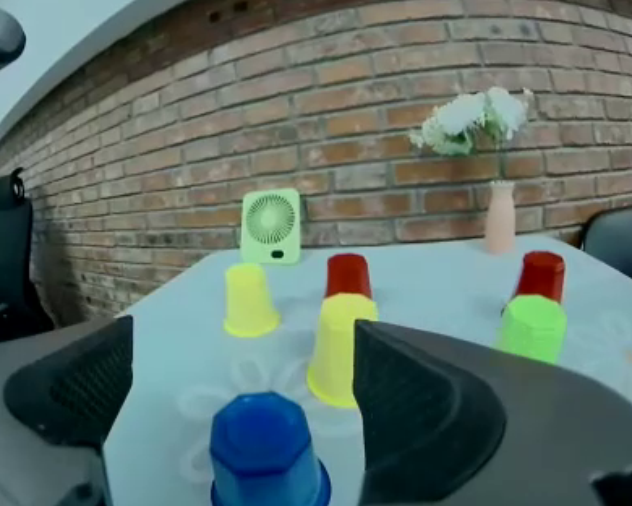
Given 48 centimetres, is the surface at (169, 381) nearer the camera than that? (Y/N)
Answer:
Y
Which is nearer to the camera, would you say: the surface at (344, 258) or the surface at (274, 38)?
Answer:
surface at (344, 258)
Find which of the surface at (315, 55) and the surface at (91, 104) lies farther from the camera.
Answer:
surface at (91, 104)
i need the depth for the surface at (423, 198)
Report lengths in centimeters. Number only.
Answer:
50.8
